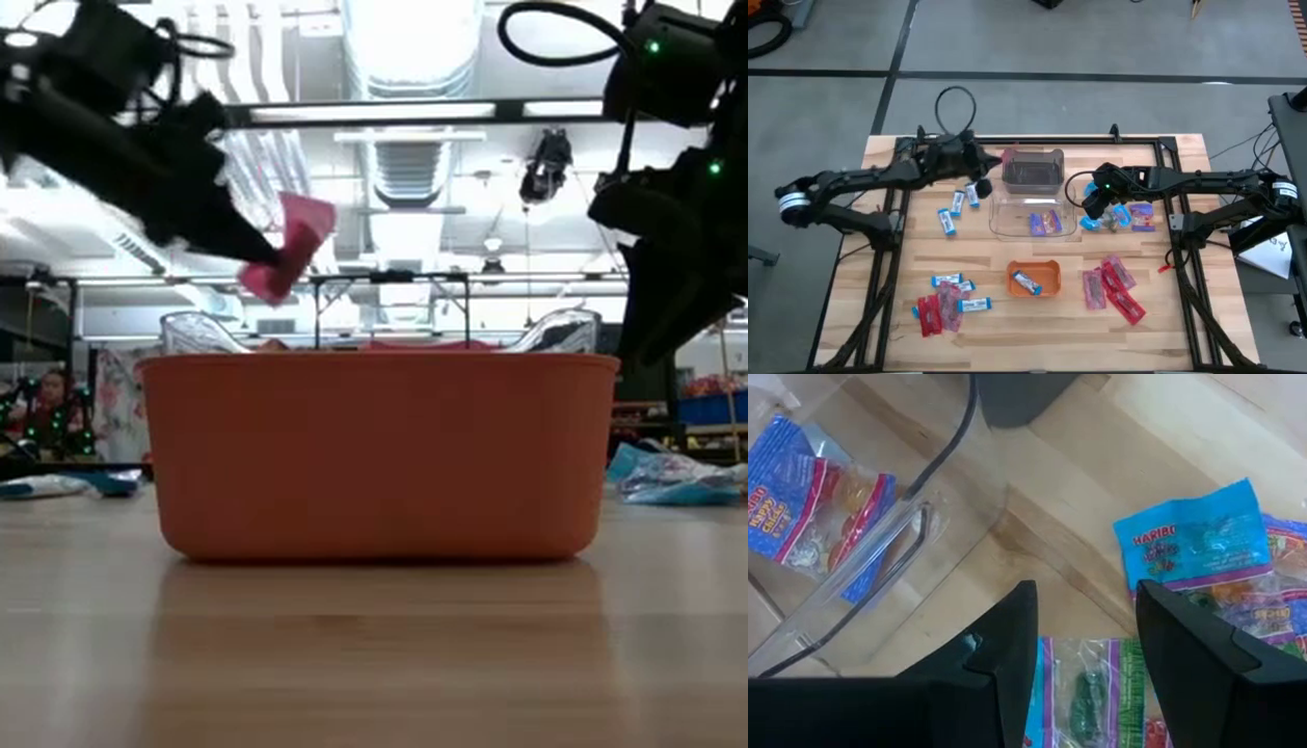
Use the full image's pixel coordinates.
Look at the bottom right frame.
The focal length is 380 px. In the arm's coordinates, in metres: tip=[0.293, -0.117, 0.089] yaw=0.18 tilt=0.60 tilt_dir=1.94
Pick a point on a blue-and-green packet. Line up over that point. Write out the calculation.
Blue-and-green packet: pixel (1080, 690)
Where the gripper would land: (1103, 611)
Gap right in the picture ≈ -0.012 m
Gap up in the picture ≈ -0.039 m
Picture right, in the arm's axes = (cos(yaw), sin(yaw)) = (cos(0.18), sin(0.18)) = (0.984, 0.179)
Picture up, in the arm's axes = (-sin(yaw), cos(yaw)) = (-0.179, 0.984)
Move = gap right × picture right + gap up × picture up = -0.012 × (0.984, 0.179) + (-0.039) × (-0.179, 0.984) = (-0.005, -0.041) m
Goal = tip + move = (0.293, -0.117) + (-0.005, -0.041) = (0.288, -0.158) m
Length of the move = √((-0.005)² + (-0.041)²) = 0.041 m
Lined up before the move (within 0.02 m)? 0.041 ≥ 0.02, so no
